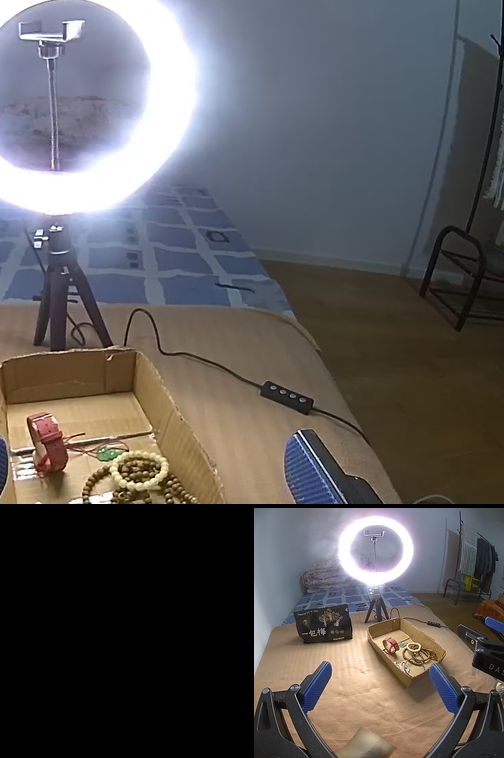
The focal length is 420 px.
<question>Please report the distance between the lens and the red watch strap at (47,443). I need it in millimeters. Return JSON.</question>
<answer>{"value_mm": 297}</answer>
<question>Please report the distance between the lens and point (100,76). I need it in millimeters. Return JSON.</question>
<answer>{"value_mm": 1361}</answer>
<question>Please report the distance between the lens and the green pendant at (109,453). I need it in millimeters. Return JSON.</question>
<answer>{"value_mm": 356}</answer>
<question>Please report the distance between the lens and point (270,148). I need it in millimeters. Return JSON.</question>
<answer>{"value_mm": 1753}</answer>
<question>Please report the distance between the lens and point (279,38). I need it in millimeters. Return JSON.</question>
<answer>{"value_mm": 1578}</answer>
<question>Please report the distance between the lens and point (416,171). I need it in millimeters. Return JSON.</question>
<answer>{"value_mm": 1958}</answer>
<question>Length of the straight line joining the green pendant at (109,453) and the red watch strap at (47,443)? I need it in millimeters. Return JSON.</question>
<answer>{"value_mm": 77}</answer>
